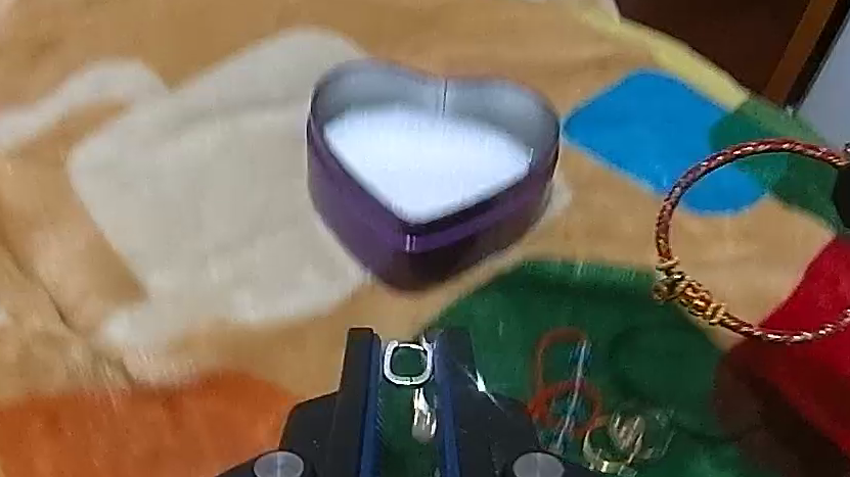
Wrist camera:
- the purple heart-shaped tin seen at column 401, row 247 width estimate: 9.2 cm
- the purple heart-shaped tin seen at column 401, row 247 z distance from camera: 20.8 cm
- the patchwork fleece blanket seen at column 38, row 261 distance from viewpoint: 21.0 cm
